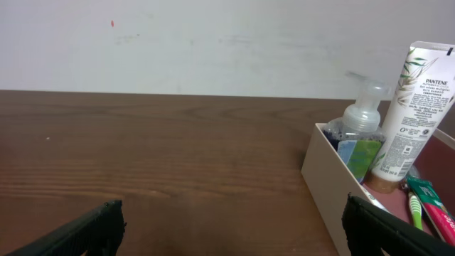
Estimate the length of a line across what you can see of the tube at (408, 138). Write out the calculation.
True size: about 20.7 cm
Edge pixels: (390, 192), (442, 44)
Size in pixels = sqrt((442 - 390)^2 + (192 - 44)^2) = 157 px
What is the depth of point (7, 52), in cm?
52.4
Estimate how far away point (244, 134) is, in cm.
46.2
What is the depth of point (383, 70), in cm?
62.2
